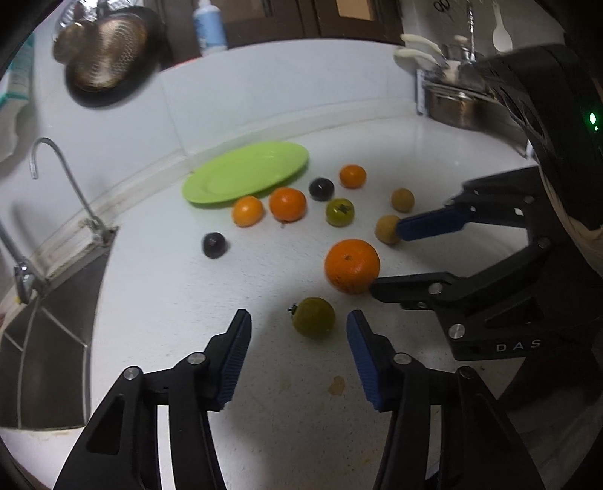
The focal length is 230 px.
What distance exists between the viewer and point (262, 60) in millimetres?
358

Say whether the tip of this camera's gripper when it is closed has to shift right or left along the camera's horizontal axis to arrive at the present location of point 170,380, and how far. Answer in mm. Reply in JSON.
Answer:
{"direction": "left", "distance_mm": 43}

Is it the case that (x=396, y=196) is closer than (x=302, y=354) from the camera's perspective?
No

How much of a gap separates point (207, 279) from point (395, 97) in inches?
28.22

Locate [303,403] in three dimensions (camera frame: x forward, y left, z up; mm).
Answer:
(122, -3, -91)

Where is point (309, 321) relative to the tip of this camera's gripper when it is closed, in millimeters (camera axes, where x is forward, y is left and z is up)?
(10, -7, -7)

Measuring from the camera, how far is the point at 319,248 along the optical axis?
21.6cm

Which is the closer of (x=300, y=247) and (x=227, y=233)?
(x=300, y=247)

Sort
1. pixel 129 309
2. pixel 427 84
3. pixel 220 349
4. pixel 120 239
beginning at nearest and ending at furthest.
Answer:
1. pixel 220 349
2. pixel 129 309
3. pixel 120 239
4. pixel 427 84

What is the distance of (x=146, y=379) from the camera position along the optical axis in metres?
0.064

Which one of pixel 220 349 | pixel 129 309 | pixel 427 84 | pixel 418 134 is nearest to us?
pixel 220 349

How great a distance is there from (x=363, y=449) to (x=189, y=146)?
1.767 feet

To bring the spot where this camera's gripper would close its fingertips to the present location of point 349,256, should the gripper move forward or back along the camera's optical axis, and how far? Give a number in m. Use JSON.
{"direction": "forward", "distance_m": 0.027}

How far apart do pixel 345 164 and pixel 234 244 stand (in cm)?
22.0

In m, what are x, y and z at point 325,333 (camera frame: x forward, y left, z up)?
(0.152, -0.019, -0.054)

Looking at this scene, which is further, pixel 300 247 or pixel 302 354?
pixel 300 247

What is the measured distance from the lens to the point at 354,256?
6.19 inches

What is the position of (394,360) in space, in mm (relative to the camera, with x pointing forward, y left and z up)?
(74, -35, -38)

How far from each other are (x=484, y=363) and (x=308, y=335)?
13.0 cm

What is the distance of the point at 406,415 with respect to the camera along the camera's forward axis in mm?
49

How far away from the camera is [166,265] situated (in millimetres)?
236

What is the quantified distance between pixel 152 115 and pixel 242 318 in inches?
18.35

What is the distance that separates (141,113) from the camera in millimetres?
317

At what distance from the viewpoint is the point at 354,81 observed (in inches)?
18.41

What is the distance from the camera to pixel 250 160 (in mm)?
405

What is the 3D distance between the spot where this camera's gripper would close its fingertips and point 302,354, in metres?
0.036

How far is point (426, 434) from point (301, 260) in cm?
17.6
